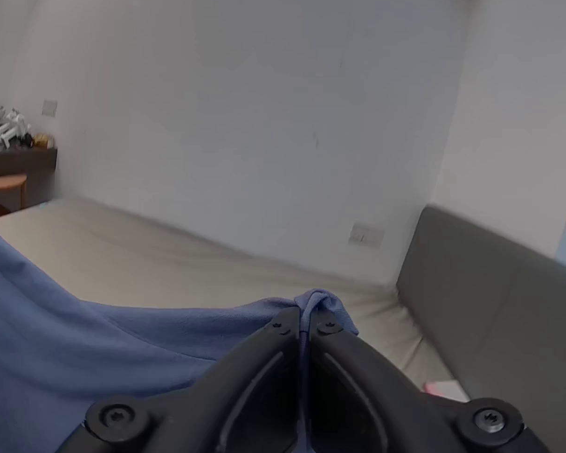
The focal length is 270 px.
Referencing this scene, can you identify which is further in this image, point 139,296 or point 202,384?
point 139,296

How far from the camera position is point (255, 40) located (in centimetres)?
111.0

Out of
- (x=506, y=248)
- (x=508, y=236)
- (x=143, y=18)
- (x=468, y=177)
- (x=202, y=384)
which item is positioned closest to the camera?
(x=202, y=384)

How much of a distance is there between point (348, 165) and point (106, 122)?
55.44 inches

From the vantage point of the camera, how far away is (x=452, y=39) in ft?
3.346

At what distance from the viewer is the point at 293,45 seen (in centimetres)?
110.9

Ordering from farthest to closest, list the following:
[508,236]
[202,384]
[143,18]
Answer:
[143,18]
[508,236]
[202,384]

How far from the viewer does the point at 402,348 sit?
87.3 cm

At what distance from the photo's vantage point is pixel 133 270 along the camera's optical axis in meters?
0.929

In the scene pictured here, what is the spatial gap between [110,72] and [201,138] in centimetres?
76.4

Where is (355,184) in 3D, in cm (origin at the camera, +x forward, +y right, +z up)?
(128.6, 36.3, 21.2)

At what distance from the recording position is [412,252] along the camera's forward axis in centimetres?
126.8

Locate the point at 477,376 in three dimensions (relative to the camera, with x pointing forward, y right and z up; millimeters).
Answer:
(597, 590, -495)

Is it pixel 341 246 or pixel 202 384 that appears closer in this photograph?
pixel 202 384

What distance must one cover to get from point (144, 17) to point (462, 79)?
1.864 m

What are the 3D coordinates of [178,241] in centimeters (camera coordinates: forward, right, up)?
(126.8, -52.5, -8.4)

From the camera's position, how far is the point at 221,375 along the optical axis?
69 mm

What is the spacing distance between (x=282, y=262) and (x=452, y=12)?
1.779 m

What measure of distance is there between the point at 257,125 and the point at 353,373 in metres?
1.292

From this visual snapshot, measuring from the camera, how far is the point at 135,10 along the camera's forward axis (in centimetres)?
105.9

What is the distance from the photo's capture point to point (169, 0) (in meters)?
1.044

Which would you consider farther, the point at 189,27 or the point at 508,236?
the point at 189,27

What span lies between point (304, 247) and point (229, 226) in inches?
16.09
